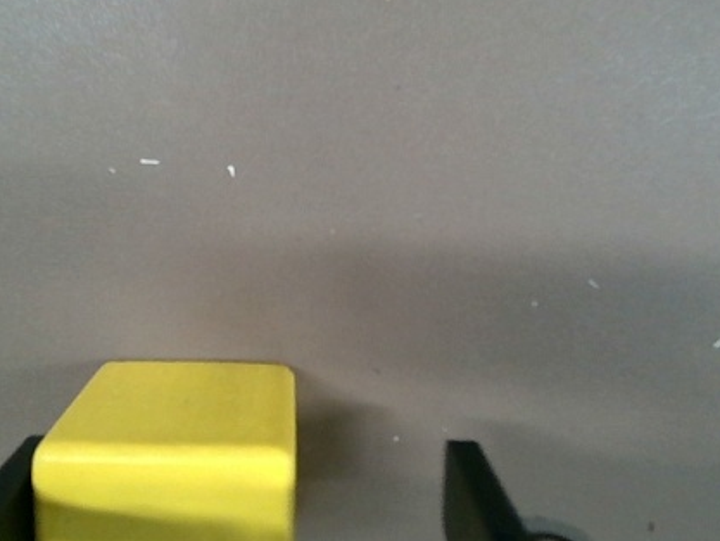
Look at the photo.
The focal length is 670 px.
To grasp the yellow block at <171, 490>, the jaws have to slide left.
